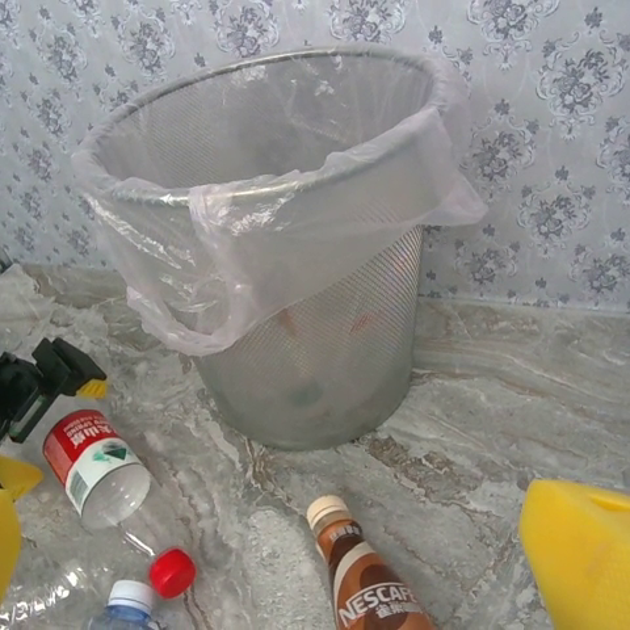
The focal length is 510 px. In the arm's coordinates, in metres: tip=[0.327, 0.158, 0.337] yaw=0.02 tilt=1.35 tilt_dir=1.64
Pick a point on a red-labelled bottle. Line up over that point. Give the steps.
Red-labelled bottle: pixel (93, 460)
Where the gripper would land: below the image
Error right in the image ≈ -0.200 m
Error up in the image ≈ 0.215 m
Image right, in the arm's axes = (cos(yaw), sin(yaw)) = (cos(0.02), sin(0.02)) = (1.000, 0.020)
Image up, in the arm's axes = (-sin(yaw), cos(yaw)) = (-0.020, 1.000)
Move = error right × image right + error up × image up = -0.200 × (1.000, 0.020) + 0.215 × (-0.020, 1.000) = (-0.204, 0.211) m
Target = tip + move = (0.327, 0.158) + (-0.204, 0.211) = (0.123, 0.369) m
Length of the move = √((-0.204)² + 0.211²) = 0.293 m
Lined up to begin with (within 0.02 m)? 0.293 ≥ 0.02, so no
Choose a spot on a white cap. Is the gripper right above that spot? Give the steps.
White cap: pixel (129, 600)
Where the gripper would land: below the image
Error right in the image ≈ -0.158 m
Error up in the image ≈ 0.109 m
Image right, in the arm's axes = (cos(yaw), sin(yaw)) = (cos(0.02), sin(0.02)) = (1.000, 0.020)
Image up, in the arm's axes = (-sin(yaw), cos(yaw)) = (-0.020, 1.000)
Move = error right × image right + error up × image up = -0.158 × (1.000, 0.020) + 0.109 × (-0.020, 1.000) = (-0.160, 0.106) m
Target = tip + move = (0.327, 0.158) + (-0.160, 0.106) = (0.167, 0.264) m
Length of the move = √((-0.160)² + 0.106²) = 0.192 m
Lined up (within 0.02 m)? 0.192 ≥ 0.02, so no
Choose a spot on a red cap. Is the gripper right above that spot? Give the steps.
Red cap: pixel (172, 572)
Where the gripper would land: below the image
Error right in the image ≈ -0.124 m
Error up in the image ≈ 0.122 m
Image right, in the arm's axes = (cos(yaw), sin(yaw)) = (cos(0.02), sin(0.02)) = (1.000, 0.020)
Image up, in the arm's axes = (-sin(yaw), cos(yaw)) = (-0.020, 1.000)
Move = error right × image right + error up × image up = -0.124 × (1.000, 0.020) + 0.122 × (-0.020, 1.000) = (-0.126, 0.120) m
Target = tip + move = (0.327, 0.158) + (-0.126, 0.120) = (0.201, 0.278) m
Length of the move = √((-0.126)² + 0.120²) = 0.174 m
Lined up (within 0.02 m)? 0.174 ≥ 0.02, so no
